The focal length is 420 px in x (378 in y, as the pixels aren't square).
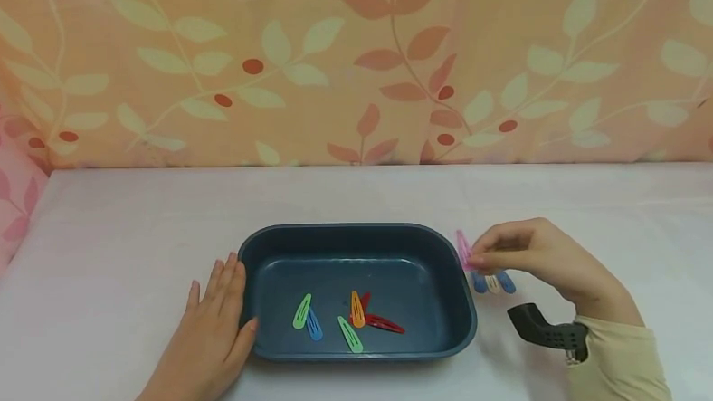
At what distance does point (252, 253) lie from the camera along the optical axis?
489 mm

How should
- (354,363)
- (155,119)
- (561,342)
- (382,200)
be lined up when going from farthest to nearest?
1. (382,200)
2. (155,119)
3. (354,363)
4. (561,342)

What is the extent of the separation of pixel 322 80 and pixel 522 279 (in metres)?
0.370

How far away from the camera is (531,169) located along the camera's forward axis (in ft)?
2.299

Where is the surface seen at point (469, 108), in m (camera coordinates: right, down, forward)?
(0.149, -0.137, 0.587)

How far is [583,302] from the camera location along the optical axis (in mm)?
419

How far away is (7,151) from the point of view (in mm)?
479

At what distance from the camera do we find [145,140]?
0.564m

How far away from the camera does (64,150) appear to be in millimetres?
556

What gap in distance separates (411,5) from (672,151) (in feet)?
1.633

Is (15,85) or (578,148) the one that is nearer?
(15,85)

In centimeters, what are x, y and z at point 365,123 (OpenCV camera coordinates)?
(1.1, -12.0, 59.2)

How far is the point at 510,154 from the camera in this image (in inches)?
26.86

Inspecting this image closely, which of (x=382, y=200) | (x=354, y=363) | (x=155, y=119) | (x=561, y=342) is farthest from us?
(x=382, y=200)

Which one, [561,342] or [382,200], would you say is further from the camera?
[382,200]

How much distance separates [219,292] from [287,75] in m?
0.284

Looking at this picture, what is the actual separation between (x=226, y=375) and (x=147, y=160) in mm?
387

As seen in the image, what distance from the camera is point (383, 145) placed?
0.637m

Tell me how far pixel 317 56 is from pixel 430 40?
132mm

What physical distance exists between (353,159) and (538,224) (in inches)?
11.27

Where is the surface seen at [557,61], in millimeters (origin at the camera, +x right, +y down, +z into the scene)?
(237, -185, 536)

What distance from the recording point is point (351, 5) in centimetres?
43.9

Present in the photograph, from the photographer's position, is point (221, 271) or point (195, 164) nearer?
point (221, 271)
